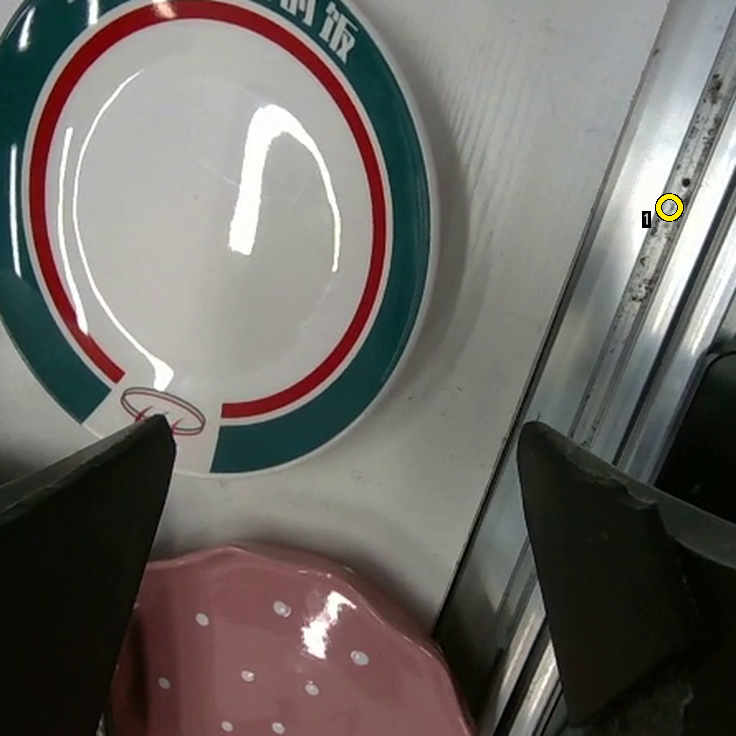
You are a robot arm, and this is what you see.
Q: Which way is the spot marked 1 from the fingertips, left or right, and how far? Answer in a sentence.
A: The off-center distance of the spot marked 1 from the gripper centerline is 4.1in right.
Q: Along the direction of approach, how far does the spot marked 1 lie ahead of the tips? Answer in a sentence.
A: The forward offset of the spot marked 1 from the gripper's fingertips along the approach axis is 3.8in.
